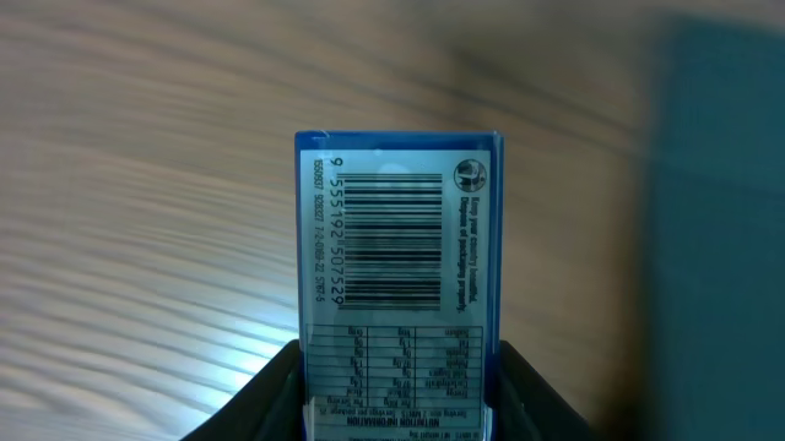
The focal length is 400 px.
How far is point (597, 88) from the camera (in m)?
0.205
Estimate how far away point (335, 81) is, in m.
0.205
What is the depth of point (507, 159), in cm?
20.7
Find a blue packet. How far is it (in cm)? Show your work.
Position in the image: (399, 190)
Edges: (299, 286), (499, 286)
Apparent size = 499 − 299 = 200 px
Actual size ≈ 3.9 cm
Depth = focal length × actual size / apparent size = 400 × 3.9 / 200 = 7.8 cm
